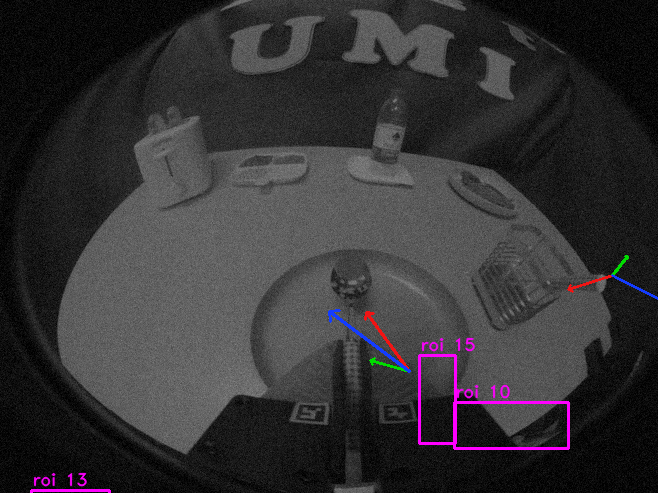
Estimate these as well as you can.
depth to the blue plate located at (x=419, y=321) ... 204 mm
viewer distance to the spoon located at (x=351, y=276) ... 193 mm
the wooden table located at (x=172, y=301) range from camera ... 220 mm
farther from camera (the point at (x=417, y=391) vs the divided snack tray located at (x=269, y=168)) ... the divided snack tray located at (x=269, y=168)
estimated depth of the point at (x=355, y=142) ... 657 mm
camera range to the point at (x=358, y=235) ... 320 mm
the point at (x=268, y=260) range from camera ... 277 mm
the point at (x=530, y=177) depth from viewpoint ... 657 mm
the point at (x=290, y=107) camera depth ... 563 mm
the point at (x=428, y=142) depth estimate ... 644 mm
